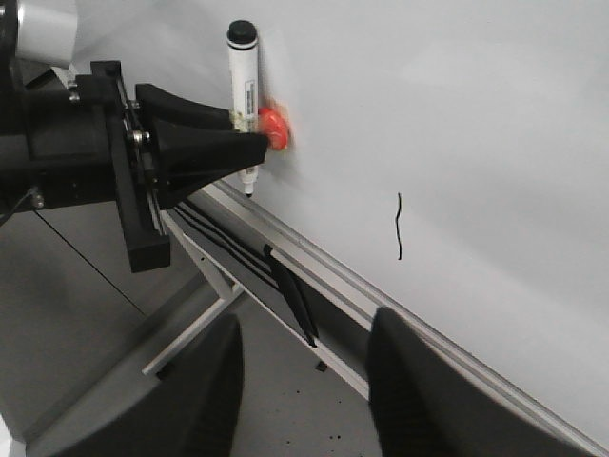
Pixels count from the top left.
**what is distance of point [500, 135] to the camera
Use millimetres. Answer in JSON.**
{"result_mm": 179}

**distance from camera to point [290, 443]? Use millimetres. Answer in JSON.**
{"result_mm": 1137}

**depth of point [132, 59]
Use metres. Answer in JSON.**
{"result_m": 0.434}

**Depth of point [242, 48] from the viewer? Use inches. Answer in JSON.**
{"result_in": 9.7}

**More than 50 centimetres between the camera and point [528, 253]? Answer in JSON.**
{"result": false}

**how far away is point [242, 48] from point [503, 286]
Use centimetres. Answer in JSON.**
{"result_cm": 18.5}

